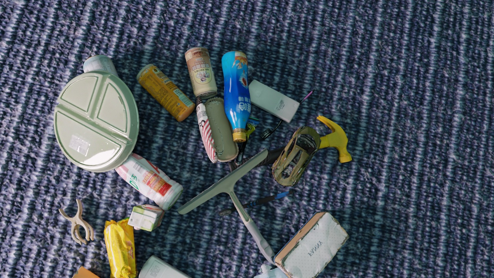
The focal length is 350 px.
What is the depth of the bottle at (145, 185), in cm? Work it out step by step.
Edge pixels: (124, 161), (176, 200)
True span across the line of sight ≈ 14.9 cm
Span in the image = √((176 - 124)² + (200 - 161)²) = 65 px
Depth = focal length × true span / span in the image = 350 × 14.9 / 65 = 80.2 cm
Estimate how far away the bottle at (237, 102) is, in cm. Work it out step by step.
Edge pixels: (234, 51), (239, 142)
True span across the line of sight ≈ 21.7 cm
Span in the image = √((239 - 234)² + (142 - 51)²) = 91 px
Depth = focal length × true span / span in the image = 350 × 21.7 / 91 = 83.5 cm
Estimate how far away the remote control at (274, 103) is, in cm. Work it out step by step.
Edge pixels: (248, 87), (295, 112)
True span across the line of sight ≈ 13.3 cm
Span in the image = √((295 - 248)² + (112 - 87)²) = 53 px
Depth = focal length × true span / span in the image = 350 × 13.3 / 53 = 87.8 cm
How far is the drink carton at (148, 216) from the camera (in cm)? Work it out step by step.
Edge pixels: (129, 218), (162, 218)
True span across the line of sight ≈ 7.3 cm
Span in the image = 162 - 129 = 33 px
Depth = focal length × true span / span in the image = 350 × 7.3 / 33 = 77.4 cm
